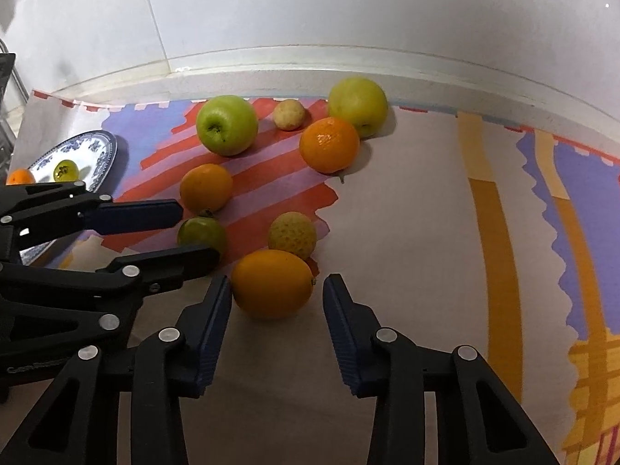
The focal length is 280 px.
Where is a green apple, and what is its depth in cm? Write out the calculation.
Position in the image: (225, 120)
Edge pixels: (226, 95), (226, 156)
Apparent size = 156 - 95 = 61 px
True size ~ 4.7 cm
Distance = focal length * true size / apparent size = 280 * 4.7 / 61 = 21.6 cm
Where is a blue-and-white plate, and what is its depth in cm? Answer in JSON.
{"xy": [93, 149], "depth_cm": 26.8}
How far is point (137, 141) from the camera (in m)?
0.274
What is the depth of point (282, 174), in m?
0.201
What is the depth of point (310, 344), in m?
0.119
